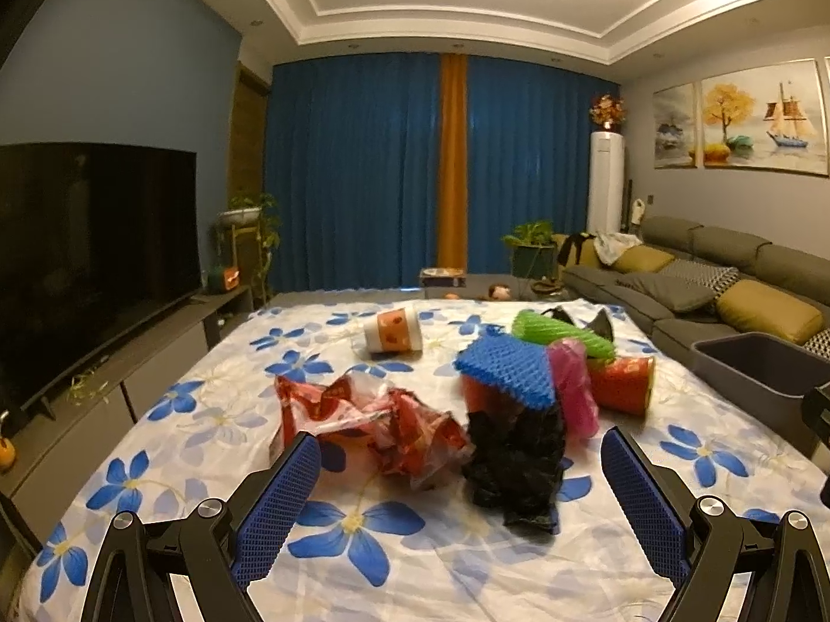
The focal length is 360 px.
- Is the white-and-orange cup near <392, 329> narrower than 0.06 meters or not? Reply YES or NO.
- NO.
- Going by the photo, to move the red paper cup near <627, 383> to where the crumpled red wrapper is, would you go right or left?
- Left.
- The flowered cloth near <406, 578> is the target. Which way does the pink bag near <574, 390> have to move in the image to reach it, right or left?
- Left.
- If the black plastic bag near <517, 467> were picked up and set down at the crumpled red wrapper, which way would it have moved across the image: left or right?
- Left.
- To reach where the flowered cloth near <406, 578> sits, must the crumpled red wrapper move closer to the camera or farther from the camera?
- Closer.
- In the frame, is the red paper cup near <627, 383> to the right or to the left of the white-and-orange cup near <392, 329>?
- Right.
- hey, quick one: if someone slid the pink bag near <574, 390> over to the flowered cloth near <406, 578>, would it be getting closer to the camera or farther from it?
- Closer.
